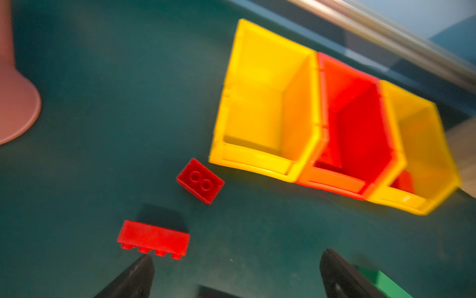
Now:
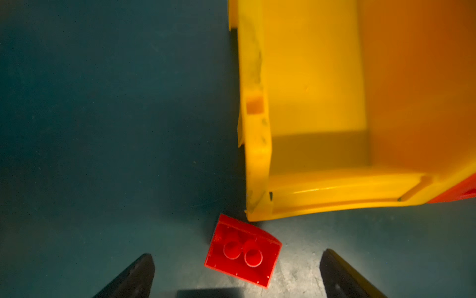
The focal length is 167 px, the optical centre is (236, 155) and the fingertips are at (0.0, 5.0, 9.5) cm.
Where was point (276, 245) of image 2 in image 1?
[220, 182]
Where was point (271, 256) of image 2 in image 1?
[216, 187]
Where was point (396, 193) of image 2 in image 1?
[282, 170]
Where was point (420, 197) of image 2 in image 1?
[291, 174]
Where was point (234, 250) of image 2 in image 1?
[196, 178]
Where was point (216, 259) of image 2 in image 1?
[185, 178]
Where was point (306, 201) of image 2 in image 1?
[239, 158]
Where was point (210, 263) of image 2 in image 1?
[181, 178]
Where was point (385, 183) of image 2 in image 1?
[276, 160]
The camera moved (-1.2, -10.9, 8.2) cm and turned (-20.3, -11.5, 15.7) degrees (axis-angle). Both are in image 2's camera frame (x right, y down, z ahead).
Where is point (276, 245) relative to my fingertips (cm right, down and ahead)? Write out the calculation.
In image 1: (220, 182)
Lens distortion: small
With the camera's turn undone = (220, 182) rotated by (20.3, 11.5, -15.7) degrees = (253, 121)
Parallax in y = 121 - 245 = -124 px
Pixels from centre = 121 - 155 = -34 px
Depth = (focal length * move down - pixels from centre * move ahead) / parallax = (167 * (-10.9) - (-34) * 8.2) / (-124) = (-1820.3 - (-278.8)) / (-124) = -1541.5 / (-124) = 12.4 cm
Right of the camera ≈ 3.0 cm
Down from the camera ≈ 6.3 cm
Offset = (right, down, depth) - fingertips = (3.0, 6.3, 12.4) - (0.0, 5.0, 9.5) = (3.0, 1.3, 2.9) cm
Between the fingers? no
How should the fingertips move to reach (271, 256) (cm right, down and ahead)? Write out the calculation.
In image 1: (216, 187)
Lens distortion: small
With the camera's turn undone = (216, 187) rotated by (20.3, 11.5, -15.7) degrees = (251, 127)
Parallax in y = 127 - 256 = -129 px
Pixels from centre = 127 - 155 = -28 px
Depth = (focal length * move down - pixels from centre * move ahead) / parallax = (167 * (-10.9) - (-28) * 8.2) / (-129) = (-1820.3 - (-229.6)) / (-129) = -1590.7 / (-129) = 12.3 cm
Right of the camera ≈ 2.6 cm
Down from the camera ≈ 7.0 cm
Offset = (right, down, depth) - fingertips = (2.6, 7.0, 12.3) - (0.0, 5.0, 9.5) = (2.6, 2.0, 2.8) cm
Between the fingers? no
